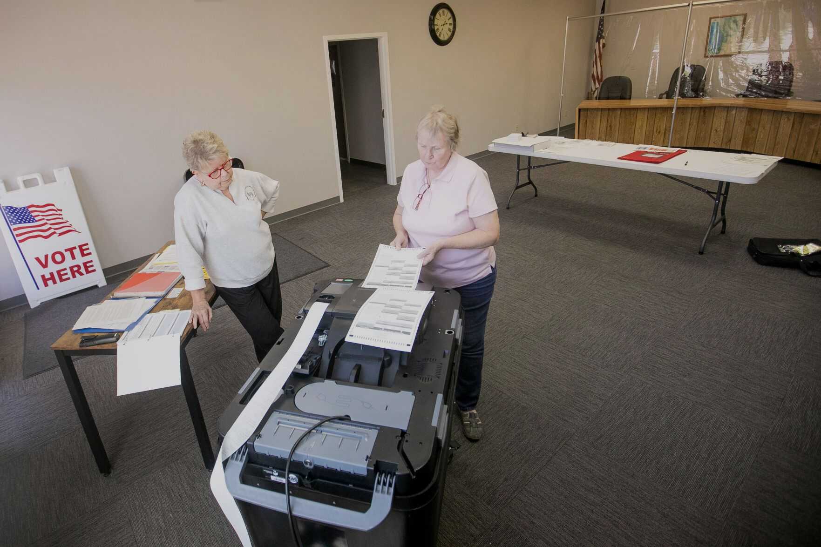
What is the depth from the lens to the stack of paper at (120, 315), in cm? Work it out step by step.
Edge pixels: (71, 330), (159, 299)
Physical size across the view ≈ 36.2 cm
Size in pixels = √((159 - 71)² + (330 - 299)²) = 93 px
Focal length ≈ 450 px
Distance from the camera = focal length · physical size / size in pixels = 450 · 36.2 / 93 = 175.2 cm
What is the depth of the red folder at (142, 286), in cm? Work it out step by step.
Edge pixels: (112, 296), (181, 275)
Physical size across the view ≈ 31.7 cm
Size in pixels = √((181 - 112)² + (296 - 275)²) = 72 px
Distance from the camera = focal length · physical size / size in pixels = 450 · 31.7 / 72 = 198.1 cm
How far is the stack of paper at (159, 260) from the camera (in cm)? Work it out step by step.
Edge pixels: (140, 270), (179, 269)
Physical size across the view ≈ 19.0 cm
Size in pixels = √((179 - 140)² + (270 - 269)²) = 39 px
Distance from the camera = focal length · physical size / size in pixels = 450 · 19.0 / 39 = 219.2 cm
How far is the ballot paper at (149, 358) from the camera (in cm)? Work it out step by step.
Edge pixels: (153, 312), (153, 390)
Physical size across the view ≈ 26.6 cm
Size in pixels = 390 - 312 = 78 px
Distance from the camera = focal length · physical size / size in pixels = 450 · 26.6 / 78 = 153.5 cm
